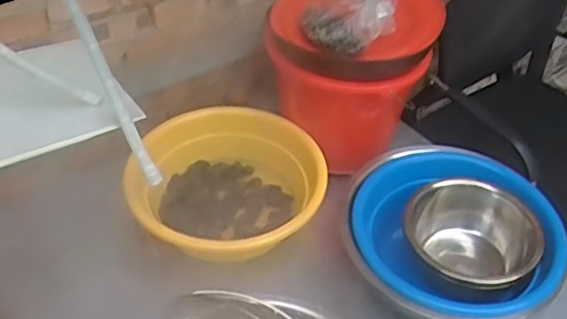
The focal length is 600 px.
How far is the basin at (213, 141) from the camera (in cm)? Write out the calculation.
Edges: (122, 183), (328, 183)
Physical size ≈ 37.9 cm
Size in the image = 328 - 122 = 206 px
Depth = focal length × physical size / size in the image = 600 × 37.9 / 206 = 110.4 cm
